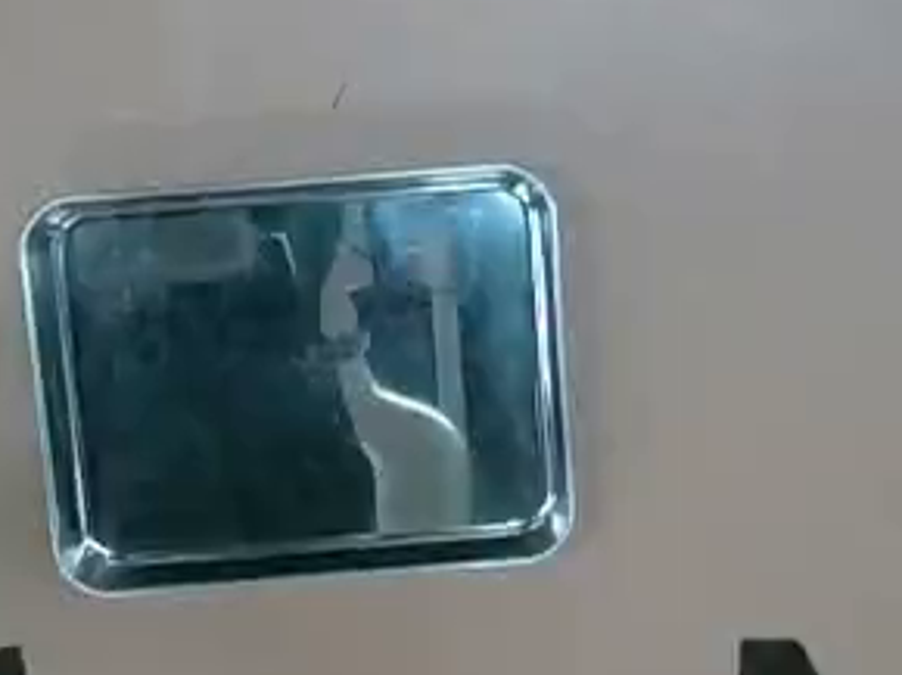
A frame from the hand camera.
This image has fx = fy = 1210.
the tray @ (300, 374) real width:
27.0 cm.
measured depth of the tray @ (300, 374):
61.4 cm.
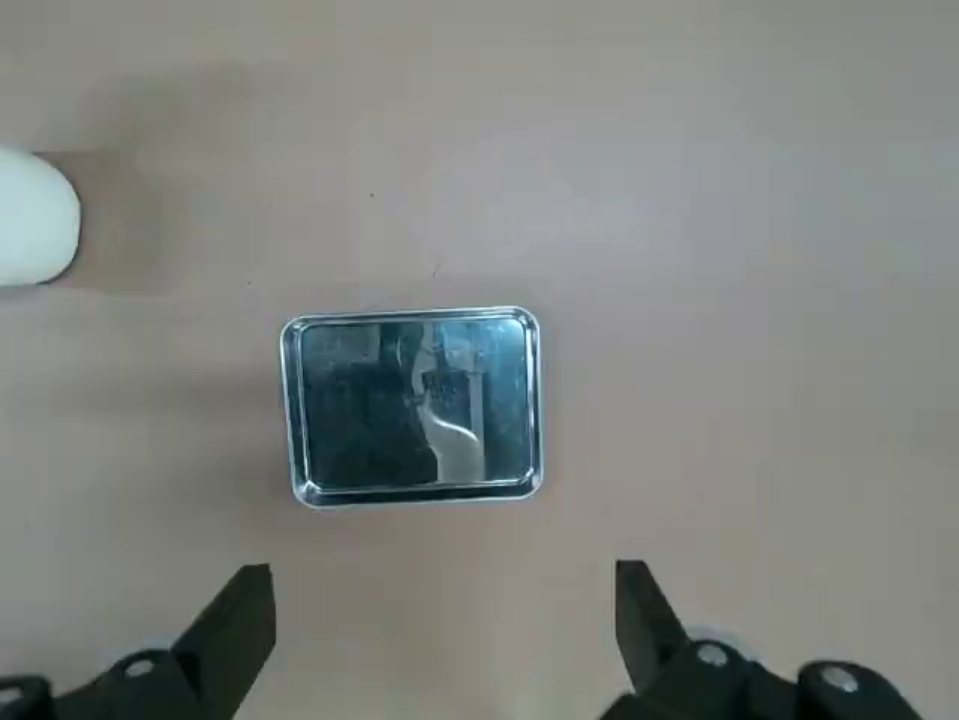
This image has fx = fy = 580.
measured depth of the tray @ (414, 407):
61.4 cm.
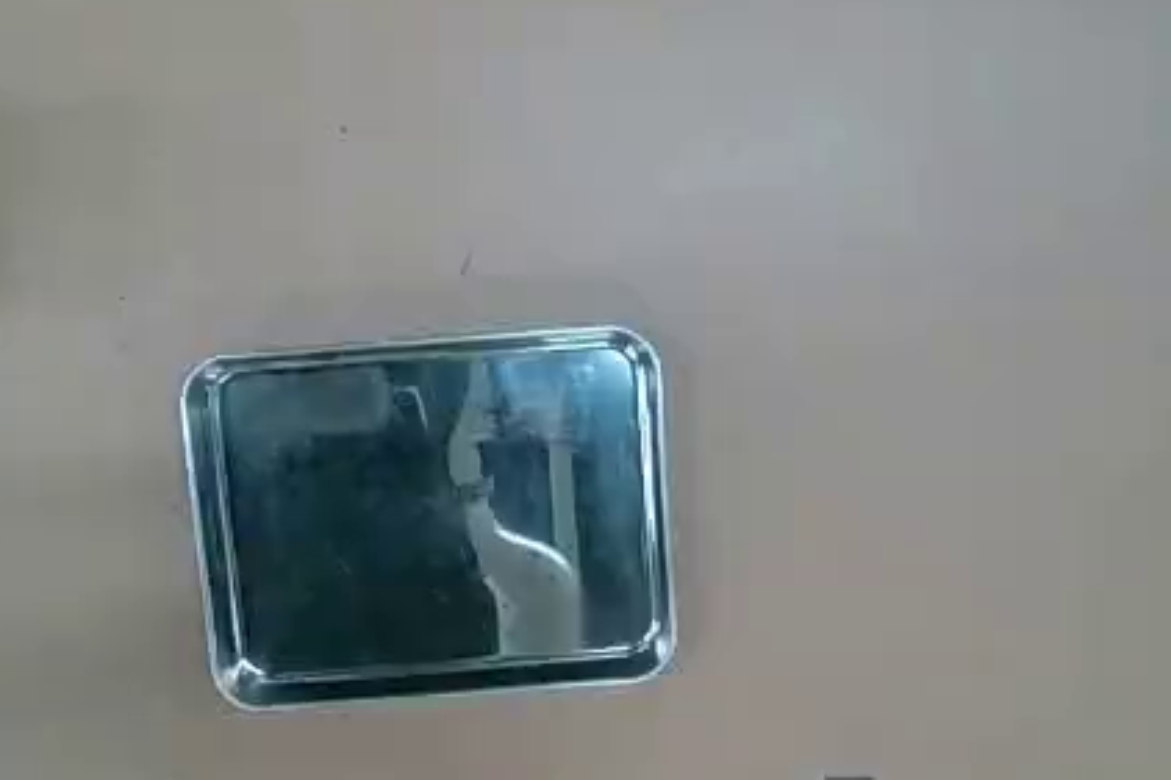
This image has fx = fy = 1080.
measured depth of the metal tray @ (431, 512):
61.3 cm.
